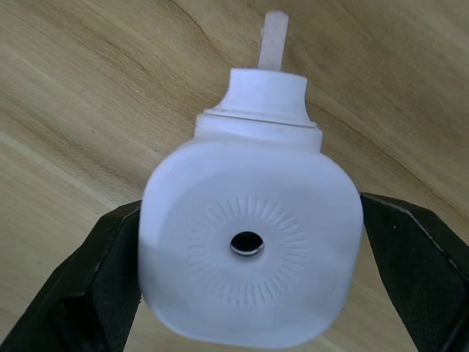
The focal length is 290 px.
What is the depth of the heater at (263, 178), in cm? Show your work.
Actual size ≈ 5.1 cm
Edges: (155, 170), (354, 186)
Size in pixels = √((354 - 155)² + (186 - 170)²) = 200 px
Depth = focal length · actual size / size in pixels = 290 · 5.1 / 200 = 7.4 cm
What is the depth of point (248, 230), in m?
0.074
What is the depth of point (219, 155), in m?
0.070
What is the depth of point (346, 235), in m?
0.074
